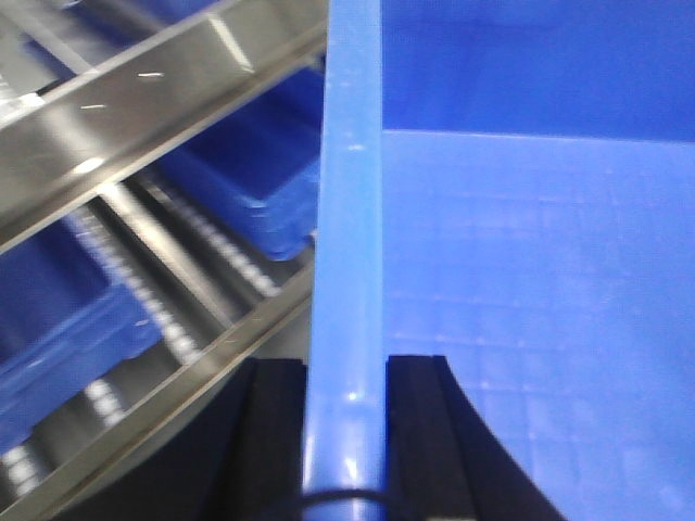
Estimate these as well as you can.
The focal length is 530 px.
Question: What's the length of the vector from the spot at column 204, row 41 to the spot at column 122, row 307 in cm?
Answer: 45.6

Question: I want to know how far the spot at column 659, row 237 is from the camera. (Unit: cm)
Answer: 30.4

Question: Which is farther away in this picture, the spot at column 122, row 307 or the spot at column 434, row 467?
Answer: spot at column 122, row 307

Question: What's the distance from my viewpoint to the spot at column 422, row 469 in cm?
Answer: 8.1

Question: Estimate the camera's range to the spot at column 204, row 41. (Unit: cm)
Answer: 45.8

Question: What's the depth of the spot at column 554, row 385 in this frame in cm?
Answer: 26.4

